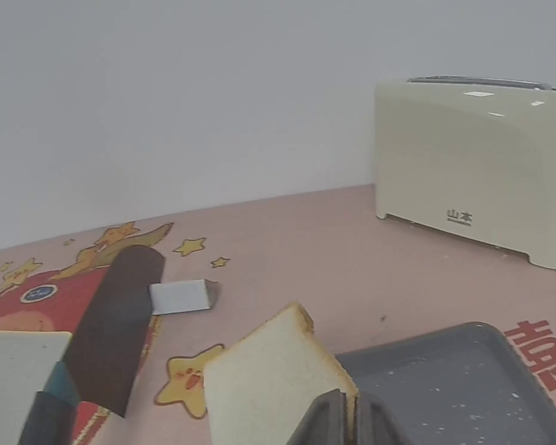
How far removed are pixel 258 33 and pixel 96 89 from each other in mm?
217

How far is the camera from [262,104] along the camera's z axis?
39.9 cm

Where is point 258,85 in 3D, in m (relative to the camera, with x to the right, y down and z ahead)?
(-0.029, -0.174, 0.385)

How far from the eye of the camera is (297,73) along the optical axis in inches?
14.94

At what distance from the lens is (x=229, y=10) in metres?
0.334

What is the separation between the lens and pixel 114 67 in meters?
0.359

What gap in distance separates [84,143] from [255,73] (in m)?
0.251

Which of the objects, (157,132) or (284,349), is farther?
(157,132)

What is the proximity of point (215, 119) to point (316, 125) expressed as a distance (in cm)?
13.5

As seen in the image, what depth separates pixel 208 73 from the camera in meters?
0.374

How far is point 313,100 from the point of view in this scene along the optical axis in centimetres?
39.9

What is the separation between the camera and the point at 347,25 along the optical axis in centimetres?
34.6

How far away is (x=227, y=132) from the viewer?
41.6 cm

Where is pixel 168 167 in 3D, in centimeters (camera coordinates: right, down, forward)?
(-15.7, -7.7, 44.2)

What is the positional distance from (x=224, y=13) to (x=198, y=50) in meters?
0.053

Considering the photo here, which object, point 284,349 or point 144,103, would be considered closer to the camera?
point 284,349
